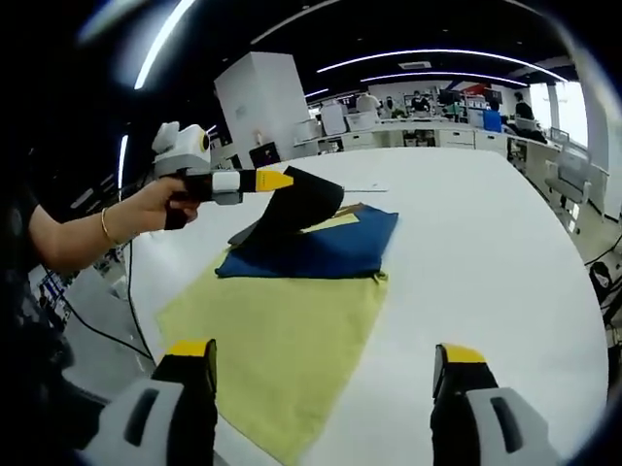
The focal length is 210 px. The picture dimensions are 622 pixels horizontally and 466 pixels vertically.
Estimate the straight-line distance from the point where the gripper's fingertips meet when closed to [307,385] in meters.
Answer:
0.085

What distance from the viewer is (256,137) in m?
2.540

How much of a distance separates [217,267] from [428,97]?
6.417m

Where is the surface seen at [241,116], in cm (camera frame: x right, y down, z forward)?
(-124.3, -204.7, 252.7)

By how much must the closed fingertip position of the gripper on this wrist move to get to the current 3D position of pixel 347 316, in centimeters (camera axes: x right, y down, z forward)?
(1.7, 2.1, 9.2)

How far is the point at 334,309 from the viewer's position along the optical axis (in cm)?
23.3

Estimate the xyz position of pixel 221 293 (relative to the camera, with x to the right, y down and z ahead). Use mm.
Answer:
(-169, 75, 310)

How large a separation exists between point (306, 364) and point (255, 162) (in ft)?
9.893

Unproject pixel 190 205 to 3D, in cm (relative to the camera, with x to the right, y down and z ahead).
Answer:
(-16.4, -5.4, 21.3)

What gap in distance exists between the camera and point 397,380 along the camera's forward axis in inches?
5.75

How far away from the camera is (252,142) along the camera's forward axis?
2733 mm

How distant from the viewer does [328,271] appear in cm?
28.6

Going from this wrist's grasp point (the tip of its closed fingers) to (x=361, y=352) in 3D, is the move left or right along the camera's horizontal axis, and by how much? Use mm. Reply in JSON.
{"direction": "right", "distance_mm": 27}

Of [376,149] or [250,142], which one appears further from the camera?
[250,142]

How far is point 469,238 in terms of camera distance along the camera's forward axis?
262mm

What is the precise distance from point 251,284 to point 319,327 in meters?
0.148

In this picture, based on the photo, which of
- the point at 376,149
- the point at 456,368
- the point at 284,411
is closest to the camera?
the point at 456,368

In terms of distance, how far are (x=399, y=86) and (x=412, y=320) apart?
6.968 meters

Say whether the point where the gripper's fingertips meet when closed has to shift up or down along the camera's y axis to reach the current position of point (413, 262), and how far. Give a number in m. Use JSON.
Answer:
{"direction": "up", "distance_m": 0.036}

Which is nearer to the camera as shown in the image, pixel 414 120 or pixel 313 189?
pixel 313 189

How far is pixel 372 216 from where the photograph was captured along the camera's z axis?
382 millimetres

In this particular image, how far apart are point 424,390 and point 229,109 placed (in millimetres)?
3714

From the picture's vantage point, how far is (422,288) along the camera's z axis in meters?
0.221

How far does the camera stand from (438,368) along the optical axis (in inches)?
3.09

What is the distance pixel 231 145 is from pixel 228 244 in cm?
334.7

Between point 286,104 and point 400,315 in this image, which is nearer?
point 400,315

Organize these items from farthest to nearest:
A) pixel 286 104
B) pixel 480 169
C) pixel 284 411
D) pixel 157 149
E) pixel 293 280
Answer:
pixel 286 104 → pixel 480 169 → pixel 293 280 → pixel 157 149 → pixel 284 411
